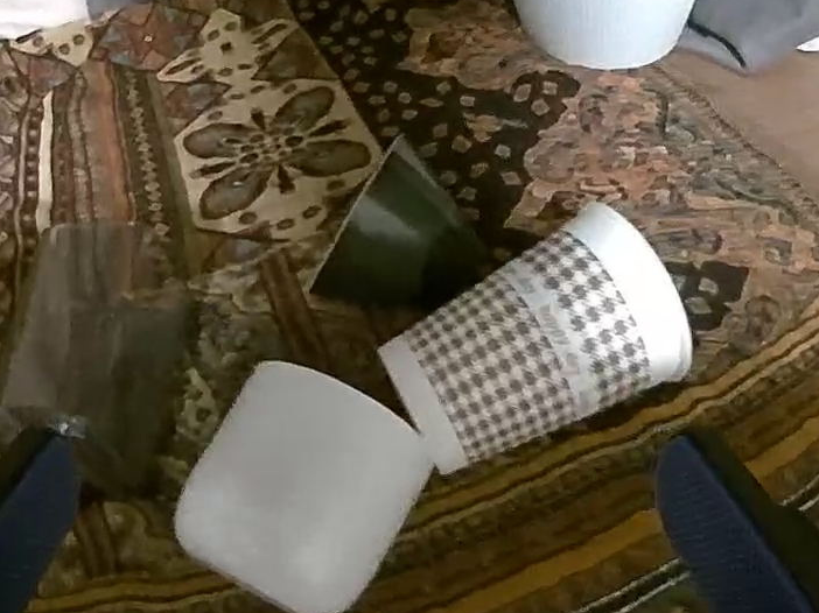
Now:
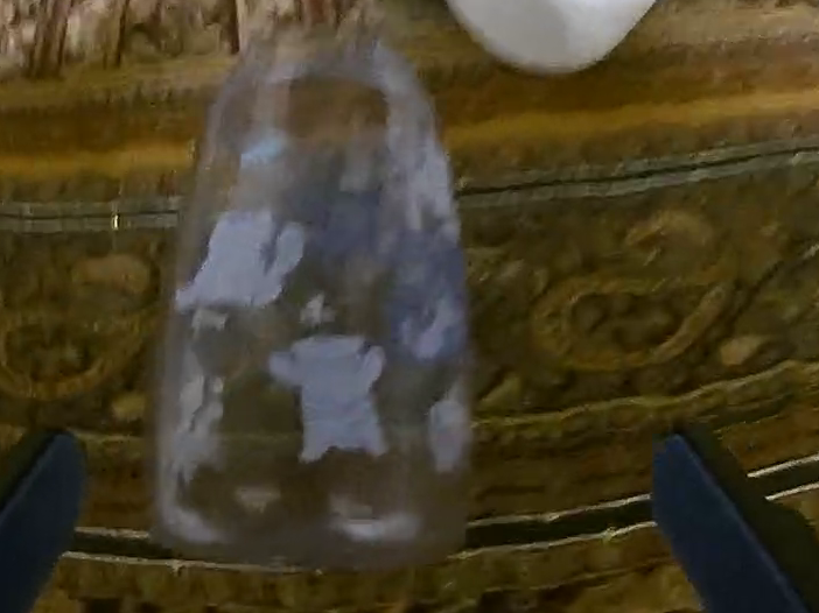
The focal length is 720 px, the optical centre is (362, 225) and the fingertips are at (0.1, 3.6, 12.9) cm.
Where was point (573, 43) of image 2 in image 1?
[322, 605]
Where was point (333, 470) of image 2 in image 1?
out of view
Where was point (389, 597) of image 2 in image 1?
out of view
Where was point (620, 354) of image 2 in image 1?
out of view
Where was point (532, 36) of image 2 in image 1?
[281, 603]
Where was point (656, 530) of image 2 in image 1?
out of view
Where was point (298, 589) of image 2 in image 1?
out of view
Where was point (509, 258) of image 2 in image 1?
out of view
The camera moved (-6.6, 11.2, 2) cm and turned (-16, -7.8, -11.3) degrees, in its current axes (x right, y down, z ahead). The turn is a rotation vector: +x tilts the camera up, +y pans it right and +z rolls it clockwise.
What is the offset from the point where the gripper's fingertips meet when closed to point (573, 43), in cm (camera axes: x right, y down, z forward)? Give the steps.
Same point in image 1: (322, 605)
Lens distortion: too large to triangulate
Depth ~ 20.1 cm
Right of the camera ~ 6.2 cm
Down from the camera ~ -5.4 cm
Offset = (right, down, depth) - fingertips = (6.2, -5.4, 20.1) - (0.1, 3.6, 12.9) = (6.1, -9.0, 7.2) cm
If I closed now, would that point be between the fingertips? no
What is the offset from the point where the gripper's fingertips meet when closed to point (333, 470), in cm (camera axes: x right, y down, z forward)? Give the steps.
Same point in image 1: out of view, so can't triangulate
Depth ~ 12.5 cm
Right of the camera = (x - centre x) * depth / focal length = (333 - 362) * 12.5 / 720 = -0.5 cm
Down from the camera = (y - centre y) * depth / focal length = (470 - 225) * 12.5 / 720 = 4.3 cm
Offset = (right, down, depth) - fingertips = (-0.5, 4.3, 12.5) - (0.1, 3.6, 12.9) = (-0.6, 0.7, -0.4) cm
If I closed now, would that point be between the fingertips? yes
